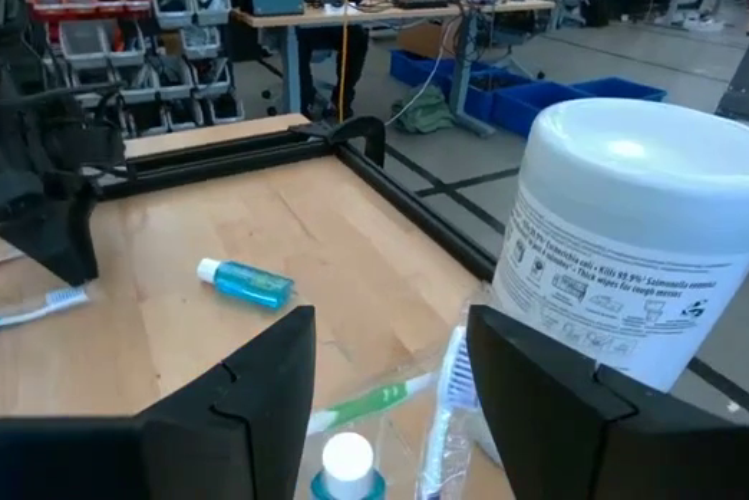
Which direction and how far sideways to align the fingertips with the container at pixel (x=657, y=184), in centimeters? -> 10.6 cm right.
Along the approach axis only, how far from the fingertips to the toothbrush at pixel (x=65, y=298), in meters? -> 0.278 m.
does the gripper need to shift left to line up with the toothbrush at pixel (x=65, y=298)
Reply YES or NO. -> YES.
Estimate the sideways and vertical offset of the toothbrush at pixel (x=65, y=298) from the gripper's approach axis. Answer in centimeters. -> 26.5 cm left, 13.6 cm down.
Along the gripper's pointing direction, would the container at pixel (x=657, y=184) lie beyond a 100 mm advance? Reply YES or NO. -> NO.
